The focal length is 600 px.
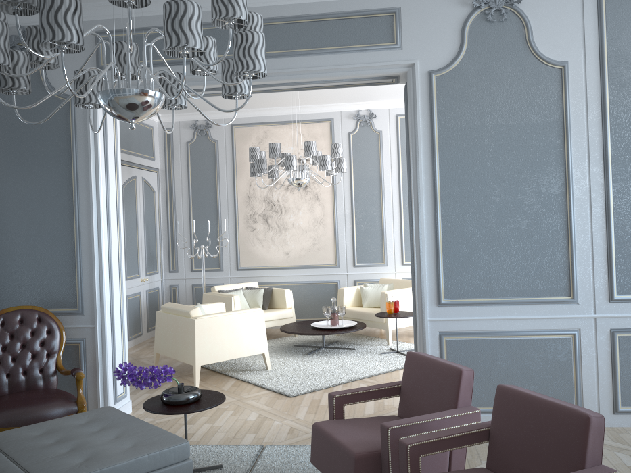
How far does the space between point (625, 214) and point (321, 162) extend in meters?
2.84

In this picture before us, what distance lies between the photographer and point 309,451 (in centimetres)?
336

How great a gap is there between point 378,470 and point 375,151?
531cm

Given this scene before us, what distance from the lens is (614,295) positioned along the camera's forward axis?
3.53 m

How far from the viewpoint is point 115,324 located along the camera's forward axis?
4086 mm

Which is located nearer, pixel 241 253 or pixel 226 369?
pixel 226 369

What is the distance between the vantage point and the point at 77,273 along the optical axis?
394 cm

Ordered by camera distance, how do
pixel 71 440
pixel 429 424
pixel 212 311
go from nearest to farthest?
pixel 429 424 < pixel 71 440 < pixel 212 311

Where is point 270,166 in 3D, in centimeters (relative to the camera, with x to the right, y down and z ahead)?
(-48, -74, 636)

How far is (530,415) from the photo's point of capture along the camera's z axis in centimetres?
211

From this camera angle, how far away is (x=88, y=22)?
3.91 meters

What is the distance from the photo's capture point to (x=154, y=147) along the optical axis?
7.46 meters

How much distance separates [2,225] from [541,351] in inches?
140

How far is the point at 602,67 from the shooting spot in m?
3.51

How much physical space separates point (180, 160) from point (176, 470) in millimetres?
5578

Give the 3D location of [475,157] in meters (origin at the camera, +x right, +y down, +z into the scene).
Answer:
(0.97, -0.48, 3.62)

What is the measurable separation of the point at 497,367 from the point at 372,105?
438 cm

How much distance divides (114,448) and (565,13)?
3371 millimetres

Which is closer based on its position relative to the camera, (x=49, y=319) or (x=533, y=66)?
(x=533, y=66)

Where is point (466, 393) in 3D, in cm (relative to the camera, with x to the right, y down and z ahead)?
(65, 67, 257)

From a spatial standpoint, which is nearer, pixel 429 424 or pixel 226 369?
pixel 429 424

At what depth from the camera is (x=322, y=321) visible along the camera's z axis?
6261 millimetres

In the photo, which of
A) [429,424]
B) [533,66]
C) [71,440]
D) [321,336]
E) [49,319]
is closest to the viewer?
[429,424]
